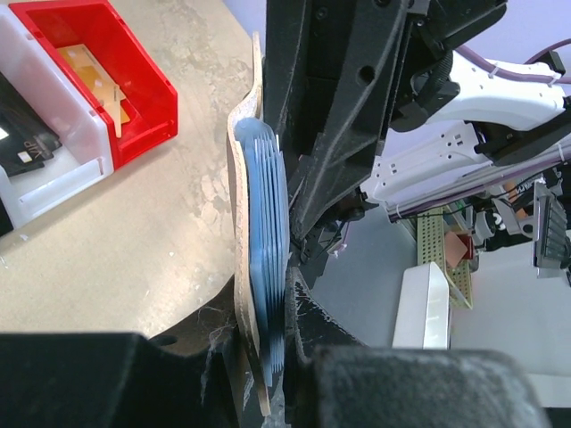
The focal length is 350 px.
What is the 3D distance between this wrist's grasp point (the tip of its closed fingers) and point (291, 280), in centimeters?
2.1

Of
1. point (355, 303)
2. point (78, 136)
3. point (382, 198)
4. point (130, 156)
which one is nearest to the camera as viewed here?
point (78, 136)

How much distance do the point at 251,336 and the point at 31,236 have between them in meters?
0.365

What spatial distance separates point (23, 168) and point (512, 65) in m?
0.525

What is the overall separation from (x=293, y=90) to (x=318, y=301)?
537 mm

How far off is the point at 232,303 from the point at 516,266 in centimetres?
335.8

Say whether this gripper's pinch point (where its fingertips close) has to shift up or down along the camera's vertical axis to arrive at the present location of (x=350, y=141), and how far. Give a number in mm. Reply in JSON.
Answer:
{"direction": "up", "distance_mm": 64}

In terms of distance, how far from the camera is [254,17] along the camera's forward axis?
30.38 inches

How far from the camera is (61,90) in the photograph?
35.9 cm

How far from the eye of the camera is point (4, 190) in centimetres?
30.0

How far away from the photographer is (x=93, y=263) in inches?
15.51

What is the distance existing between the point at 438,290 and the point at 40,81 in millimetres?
885

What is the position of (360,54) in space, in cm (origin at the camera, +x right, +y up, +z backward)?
(3.2, 7.3, -15.5)

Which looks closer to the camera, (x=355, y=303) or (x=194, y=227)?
(x=194, y=227)

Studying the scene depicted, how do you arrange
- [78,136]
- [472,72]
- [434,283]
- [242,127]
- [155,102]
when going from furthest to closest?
[434,283], [155,102], [78,136], [472,72], [242,127]

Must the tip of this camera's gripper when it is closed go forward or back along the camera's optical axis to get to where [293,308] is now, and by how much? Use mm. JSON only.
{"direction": "back", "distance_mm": 47}

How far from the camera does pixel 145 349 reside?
3.8 cm

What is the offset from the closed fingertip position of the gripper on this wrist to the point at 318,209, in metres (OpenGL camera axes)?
(0.022, 0.029, -0.023)

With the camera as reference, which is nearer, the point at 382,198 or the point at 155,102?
the point at 155,102

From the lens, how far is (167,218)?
482 mm

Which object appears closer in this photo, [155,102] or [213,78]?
[155,102]

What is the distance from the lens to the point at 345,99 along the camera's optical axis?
0.519 feet

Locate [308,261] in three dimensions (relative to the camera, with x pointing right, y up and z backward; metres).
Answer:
(0.035, -0.085, -0.665)

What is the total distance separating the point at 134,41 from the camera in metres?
0.437

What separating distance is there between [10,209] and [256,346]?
323mm

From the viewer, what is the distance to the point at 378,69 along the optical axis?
6.14 inches

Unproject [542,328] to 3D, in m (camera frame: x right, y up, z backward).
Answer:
(1.760, -0.779, -2.394)
